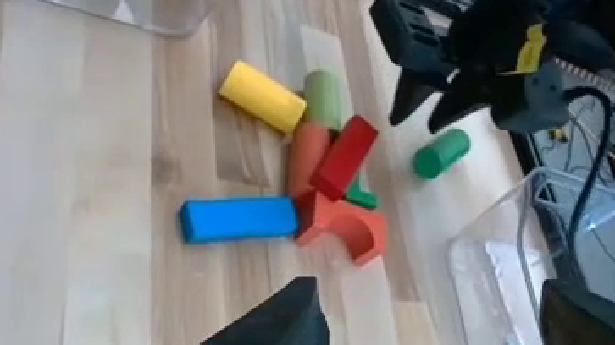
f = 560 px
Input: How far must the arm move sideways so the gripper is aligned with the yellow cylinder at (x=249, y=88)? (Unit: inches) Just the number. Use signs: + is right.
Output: -4.4
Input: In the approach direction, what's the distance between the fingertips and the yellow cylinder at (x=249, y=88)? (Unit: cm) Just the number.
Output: 31.2
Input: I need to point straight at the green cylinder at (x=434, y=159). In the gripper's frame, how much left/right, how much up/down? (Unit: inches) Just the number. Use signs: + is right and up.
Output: 1.2, -3.0
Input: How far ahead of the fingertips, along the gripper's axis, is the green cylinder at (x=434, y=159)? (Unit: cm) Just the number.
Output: 38.4
